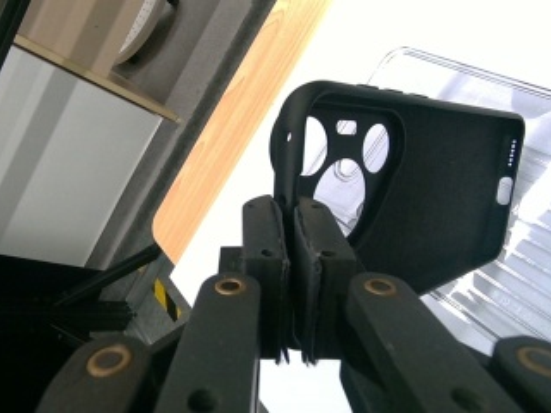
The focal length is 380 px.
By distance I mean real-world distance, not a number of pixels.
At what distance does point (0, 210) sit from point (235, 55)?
0.978 m

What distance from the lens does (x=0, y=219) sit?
1189 millimetres

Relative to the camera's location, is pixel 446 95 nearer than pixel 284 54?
Yes

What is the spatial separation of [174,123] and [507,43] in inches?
53.04

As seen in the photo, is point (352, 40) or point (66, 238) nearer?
point (352, 40)

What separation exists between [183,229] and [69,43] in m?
1.030

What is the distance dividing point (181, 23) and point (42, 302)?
125.7 centimetres

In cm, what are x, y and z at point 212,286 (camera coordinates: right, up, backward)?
(-1.2, -1.5, -7.1)

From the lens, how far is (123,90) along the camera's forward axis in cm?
127.5

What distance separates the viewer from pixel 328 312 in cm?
8.0

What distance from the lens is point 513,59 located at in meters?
0.246

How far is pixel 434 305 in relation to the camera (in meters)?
0.236

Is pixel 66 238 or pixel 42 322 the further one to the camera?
pixel 66 238

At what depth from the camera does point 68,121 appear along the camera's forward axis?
3.877ft

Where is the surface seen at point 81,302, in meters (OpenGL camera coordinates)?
(-0.673, -0.332, -1.240)

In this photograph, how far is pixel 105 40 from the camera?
117.6cm

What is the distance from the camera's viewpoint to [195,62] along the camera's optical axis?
1.492 m
